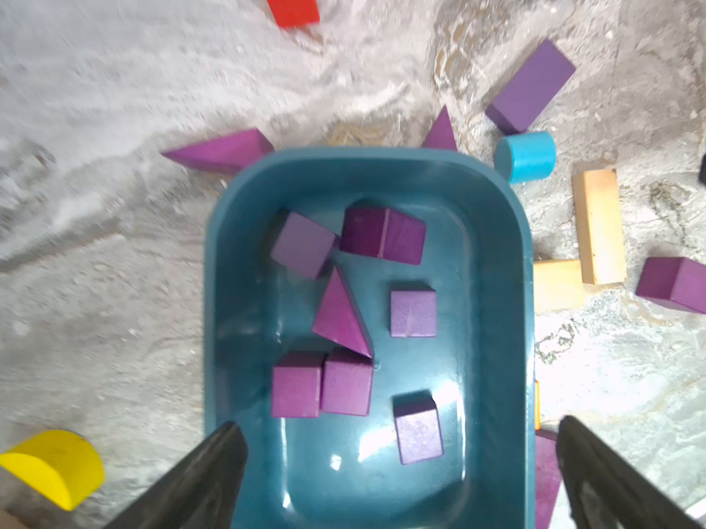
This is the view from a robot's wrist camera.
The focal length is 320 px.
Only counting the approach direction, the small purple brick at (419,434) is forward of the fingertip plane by 7 cm.
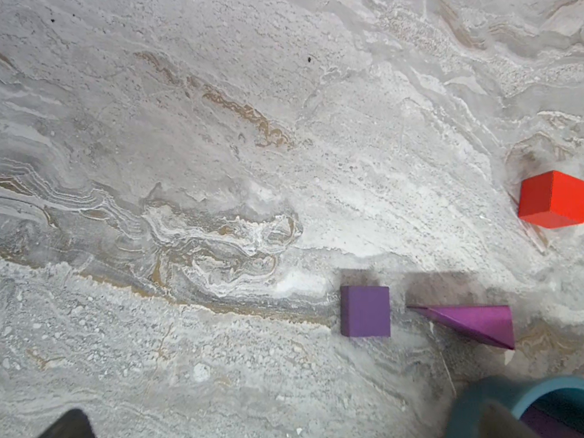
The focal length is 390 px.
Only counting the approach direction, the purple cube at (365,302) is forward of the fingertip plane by 13 cm.
